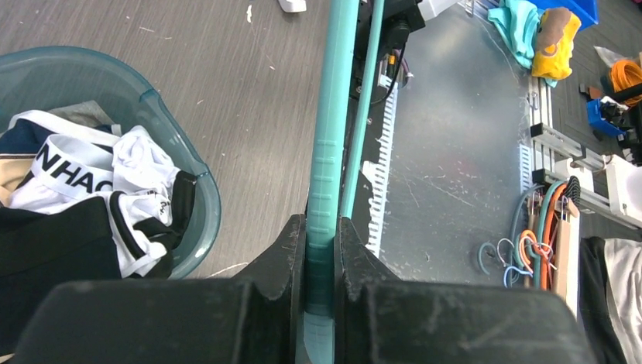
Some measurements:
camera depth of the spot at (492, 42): 78.1 cm
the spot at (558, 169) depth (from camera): 77.8 cm
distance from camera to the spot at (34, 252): 26.7 cm
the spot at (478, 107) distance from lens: 70.0 cm
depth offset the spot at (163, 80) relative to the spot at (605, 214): -36.3 cm
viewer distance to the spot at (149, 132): 35.3 cm
